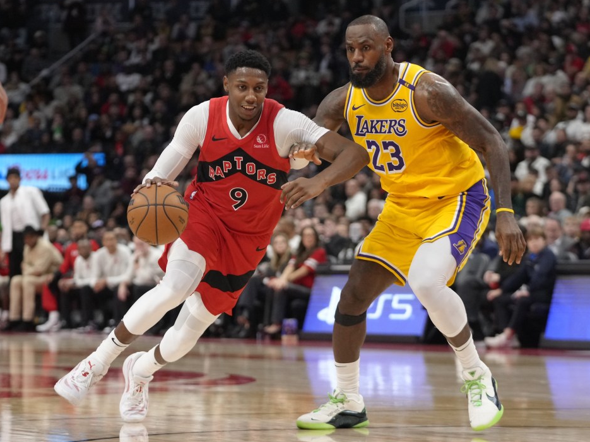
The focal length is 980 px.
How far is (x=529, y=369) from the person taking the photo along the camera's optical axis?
851 centimetres

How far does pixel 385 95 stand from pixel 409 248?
84 centimetres

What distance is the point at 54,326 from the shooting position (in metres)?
15.6

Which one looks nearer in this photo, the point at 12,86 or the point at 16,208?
the point at 16,208

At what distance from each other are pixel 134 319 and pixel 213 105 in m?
1.27

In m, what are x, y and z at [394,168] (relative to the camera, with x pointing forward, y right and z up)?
(5.35, 0.54, 0.29)

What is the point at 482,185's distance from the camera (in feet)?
17.9

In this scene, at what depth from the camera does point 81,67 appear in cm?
2265

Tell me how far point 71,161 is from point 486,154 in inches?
626

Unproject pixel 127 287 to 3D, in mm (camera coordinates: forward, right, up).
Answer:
(14525, -2473, -989)

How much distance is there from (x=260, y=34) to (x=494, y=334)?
11199 mm

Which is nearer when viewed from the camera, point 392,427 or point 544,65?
point 392,427

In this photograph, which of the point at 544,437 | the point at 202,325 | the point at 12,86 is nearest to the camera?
the point at 544,437

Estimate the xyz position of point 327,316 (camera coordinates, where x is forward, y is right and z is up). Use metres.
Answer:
(12.46, 0.42, -1.22)

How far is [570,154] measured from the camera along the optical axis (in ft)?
44.2

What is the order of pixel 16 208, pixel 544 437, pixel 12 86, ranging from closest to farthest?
1. pixel 544 437
2. pixel 16 208
3. pixel 12 86

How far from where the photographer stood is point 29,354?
10.1 metres

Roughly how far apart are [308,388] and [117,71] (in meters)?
16.7

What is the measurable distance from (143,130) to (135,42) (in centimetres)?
383

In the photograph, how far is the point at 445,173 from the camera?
5305 mm

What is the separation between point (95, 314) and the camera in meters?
15.7

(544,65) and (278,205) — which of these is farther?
(544,65)

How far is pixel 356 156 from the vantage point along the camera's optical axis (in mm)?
5025
